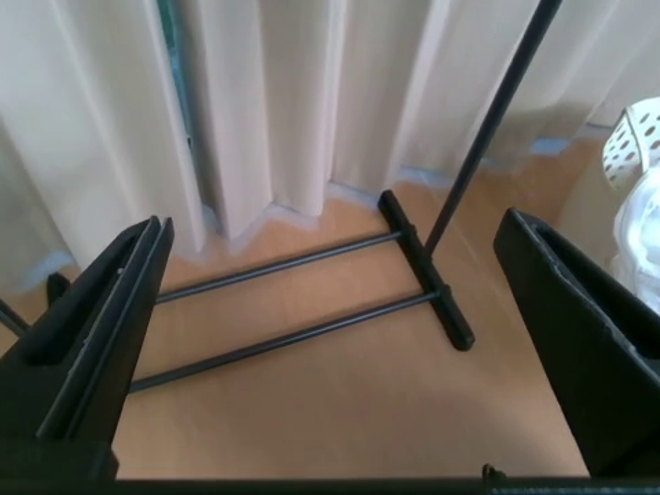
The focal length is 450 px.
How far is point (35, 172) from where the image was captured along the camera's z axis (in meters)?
0.641

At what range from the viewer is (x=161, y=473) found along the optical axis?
28.79 inches

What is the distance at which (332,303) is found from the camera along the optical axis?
37.27 inches

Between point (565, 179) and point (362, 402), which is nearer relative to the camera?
point (362, 402)

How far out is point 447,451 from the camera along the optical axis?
0.803 metres

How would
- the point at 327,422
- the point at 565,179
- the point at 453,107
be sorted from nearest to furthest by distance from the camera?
the point at 327,422
the point at 453,107
the point at 565,179

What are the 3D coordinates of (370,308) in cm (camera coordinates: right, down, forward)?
(8.2, 12.6, 93.8)

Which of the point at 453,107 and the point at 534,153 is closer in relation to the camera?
the point at 453,107

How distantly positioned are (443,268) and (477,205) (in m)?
0.224

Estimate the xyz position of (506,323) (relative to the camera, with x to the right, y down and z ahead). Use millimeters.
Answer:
(366, 158, 956)

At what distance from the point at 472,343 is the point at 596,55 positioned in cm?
67.4

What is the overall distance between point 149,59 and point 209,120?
0.133m

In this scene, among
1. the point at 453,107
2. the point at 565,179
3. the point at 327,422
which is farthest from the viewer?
the point at 565,179

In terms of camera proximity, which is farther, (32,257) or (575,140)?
(575,140)

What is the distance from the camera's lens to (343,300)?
95.3 cm

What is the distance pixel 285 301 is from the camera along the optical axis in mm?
939

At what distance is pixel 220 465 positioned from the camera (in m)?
0.750

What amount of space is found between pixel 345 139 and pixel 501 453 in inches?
26.39

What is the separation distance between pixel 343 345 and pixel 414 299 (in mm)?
181

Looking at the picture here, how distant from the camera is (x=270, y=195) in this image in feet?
3.282

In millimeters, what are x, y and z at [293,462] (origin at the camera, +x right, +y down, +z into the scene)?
(-63, 370, 766)

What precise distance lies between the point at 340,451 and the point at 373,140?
0.608 metres

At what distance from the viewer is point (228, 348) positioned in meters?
0.869
